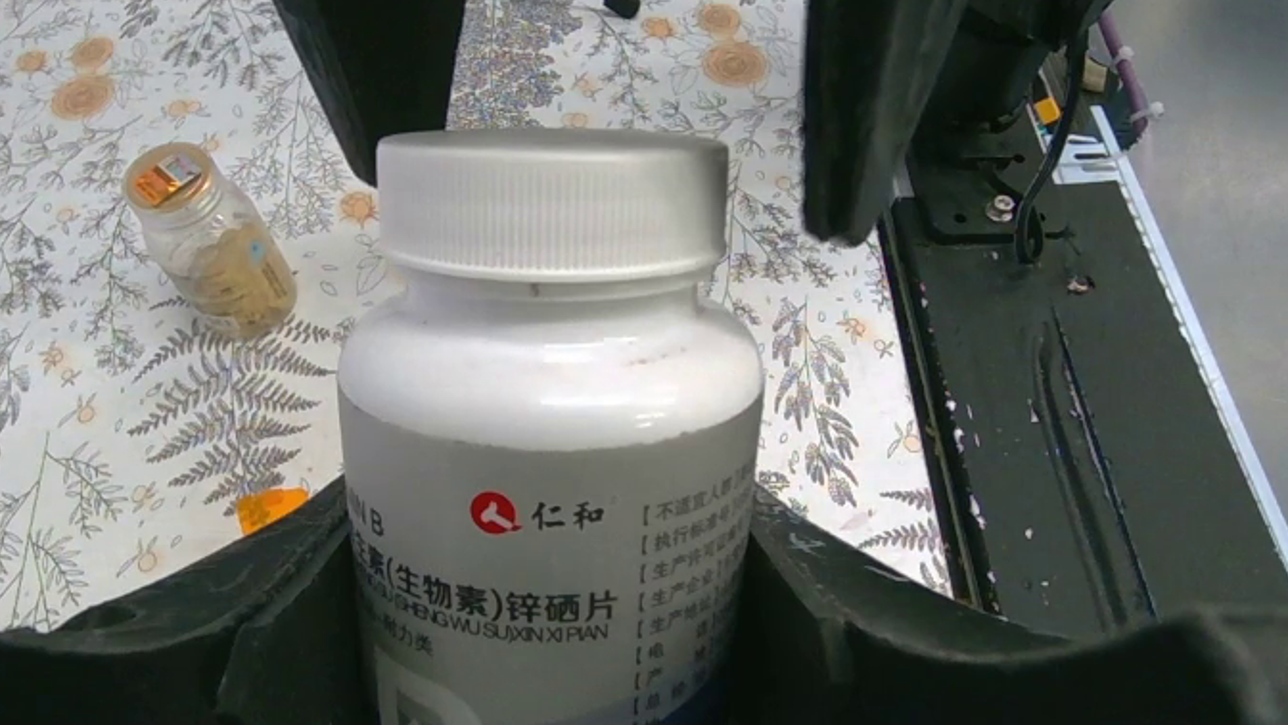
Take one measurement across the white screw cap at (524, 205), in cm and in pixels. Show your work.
Real span ~ 3.5 cm
Endpoints: (382, 205), (725, 205)
Span in pixels = 725 - 382 = 343 px
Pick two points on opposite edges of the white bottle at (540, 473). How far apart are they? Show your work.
Real span ~ 4.5 cm
Endpoints: (345, 473), (752, 473)
Span in pixels = 752 - 345 = 407 px
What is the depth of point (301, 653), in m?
0.09
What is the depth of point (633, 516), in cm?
8.2
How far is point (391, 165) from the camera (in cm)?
8.2
